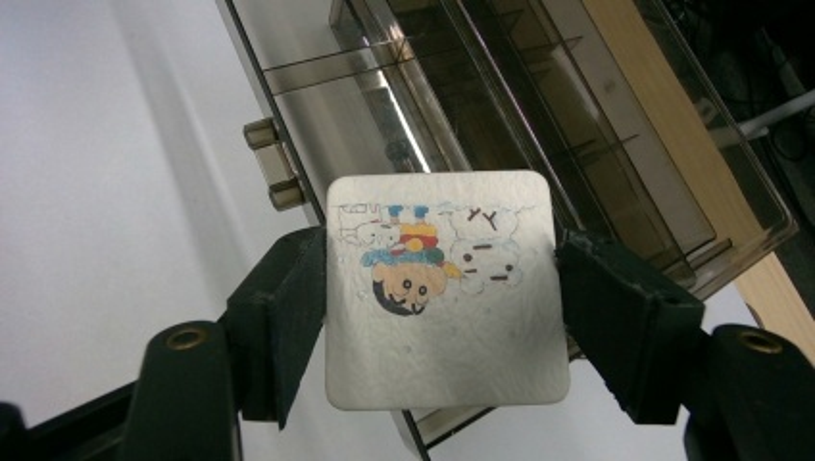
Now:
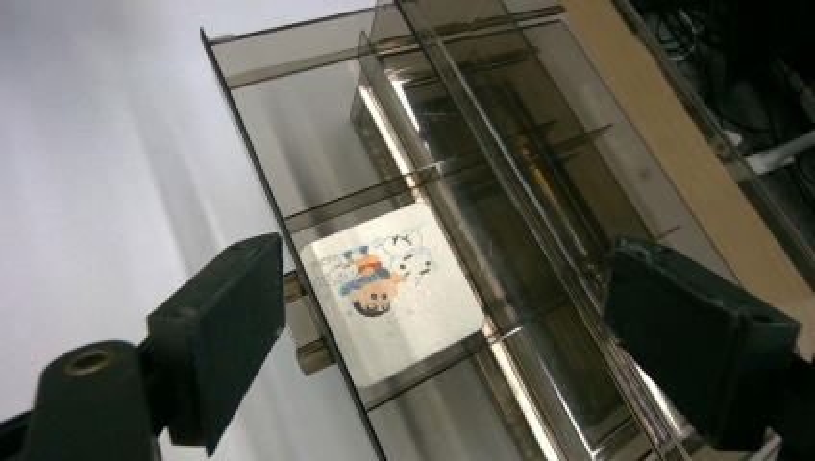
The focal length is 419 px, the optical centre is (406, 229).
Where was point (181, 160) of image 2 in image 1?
[157, 48]
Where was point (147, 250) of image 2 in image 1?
[121, 131]
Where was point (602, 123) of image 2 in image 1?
[573, 34]
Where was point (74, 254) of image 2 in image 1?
[46, 129]
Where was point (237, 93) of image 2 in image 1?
out of view
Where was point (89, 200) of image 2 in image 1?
[61, 78]
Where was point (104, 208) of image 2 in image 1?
[77, 87]
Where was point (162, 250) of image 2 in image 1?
[137, 133]
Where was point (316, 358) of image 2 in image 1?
[283, 200]
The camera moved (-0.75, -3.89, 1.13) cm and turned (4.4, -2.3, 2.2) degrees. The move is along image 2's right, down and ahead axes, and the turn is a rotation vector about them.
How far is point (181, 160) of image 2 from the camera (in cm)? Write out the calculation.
In image 1: (157, 48)
Lens distortion: small
Corrected for the turn = (157, 48) rotated by (-4.4, 2.3, -2.2) degrees = (180, 97)
Shift in y = 97 - 160 = -63 px
Pixels from centre = 97 - 229 = -132 px
Depth = (focal length · move down - pixels from centre · move ahead) / shift = (419 · (-3.89) - (-132) · 1.13) / (-63) = (-1629.91 - (-149.16)) / (-63) = -1480.75 / (-63) = 23.5 cm
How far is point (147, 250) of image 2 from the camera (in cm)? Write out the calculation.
In image 1: (121, 131)
Lens distortion: small
Corrected for the turn = (121, 131) rotated by (-4.4, 2.3, -2.2) degrees = (146, 177)
Shift in y = 177 - 250 = -73 px
Pixels from centre = 177 - 229 = -52 px
Depth = (focal length · move down - pixels from centre · move ahead) / shift = (419 · (-3.89) - (-52) · 1.13) / (-73) = (-1629.91 - (-58.76)) / (-73) = -1571.15 / (-73) = 21.5 cm
